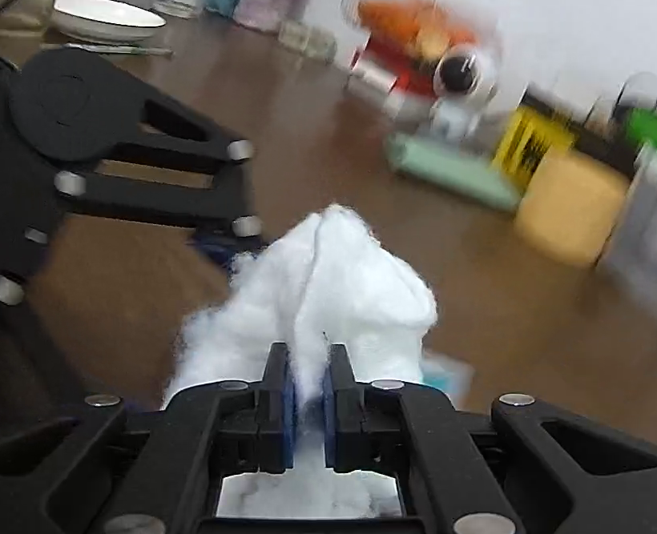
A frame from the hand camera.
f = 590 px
farther from camera: the surface at (653, 59) or the surface at (652, 170)? Answer: the surface at (653, 59)
how far away is the surface at (653, 59) from the surface at (187, 144)
Report lengths in centimetres. Round it. Answer: 65 cm
the camera and the surface at (580, 173) less than 39 cm apart? Return a boolean. Answer: false
What is the range offset of the surface at (187, 144) behind the surface at (340, 420) (centimetres)? Round it. Answer: 9 cm
The surface at (224, 355) or the surface at (117, 303): which one is farther away from the camera? Answer: the surface at (117, 303)
